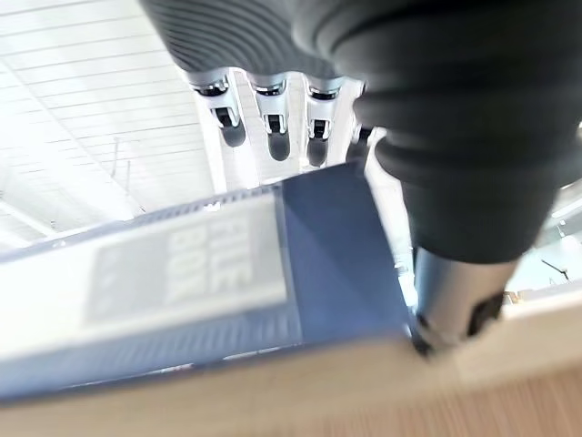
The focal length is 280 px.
Question: What depth does the camera see the point at 515,37 at, in centimeters? Roughly is fine. Use a full sentence.
Answer: The photo places the point at 515,37 at a depth of 4 cm.

Question: How do the point at 278,95 and the point at 346,48 compare, which is closer to the camera? Use a full sentence.
Answer: Between the point at 346,48 and the point at 278,95, the nearer to the camera turns out to be the point at 346,48.

Question: The point at 94,364 vs the point at 265,15, which is nearer the lens? Use a full sentence.
Answer: Measured from the camera, the closer of the point at 94,364 and the point at 265,15 is the point at 265,15.

Question: How far is the point at 509,238 from where the picture was taken, in centimeters? Roughly is fine. Use a full sentence.
Answer: By my estimate, the point at 509,238 is 6 cm from the camera.

